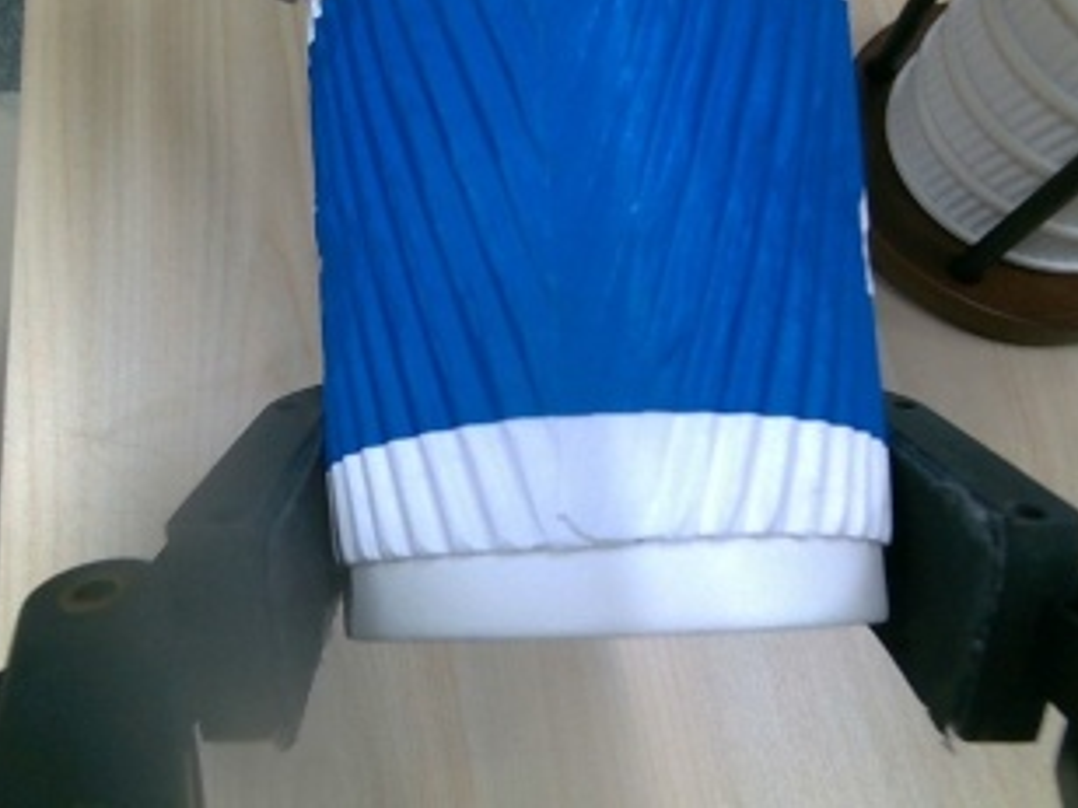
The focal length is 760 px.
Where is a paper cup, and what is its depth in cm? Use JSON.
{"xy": [607, 452], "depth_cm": 6.0}
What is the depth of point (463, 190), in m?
0.062
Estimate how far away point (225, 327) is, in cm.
20.4
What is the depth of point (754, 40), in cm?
6.3
